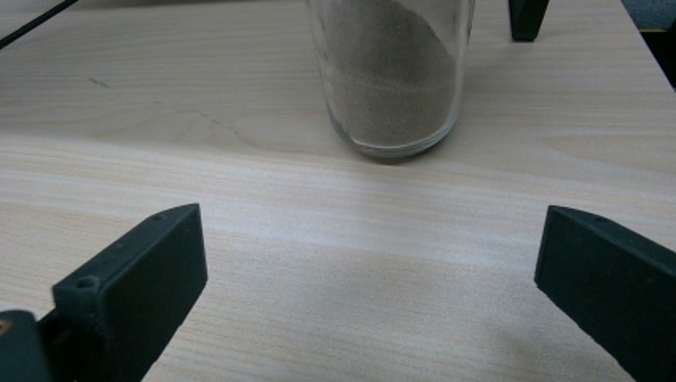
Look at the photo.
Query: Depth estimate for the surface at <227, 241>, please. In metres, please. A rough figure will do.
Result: ~0.18 m
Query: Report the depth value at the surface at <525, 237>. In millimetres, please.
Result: ~162 mm
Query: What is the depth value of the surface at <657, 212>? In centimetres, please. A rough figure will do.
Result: ~16 cm
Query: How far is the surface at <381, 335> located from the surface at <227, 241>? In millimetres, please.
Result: ~92 mm
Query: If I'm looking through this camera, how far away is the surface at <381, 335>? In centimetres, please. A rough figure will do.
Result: ~14 cm
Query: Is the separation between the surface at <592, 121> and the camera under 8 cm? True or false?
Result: false
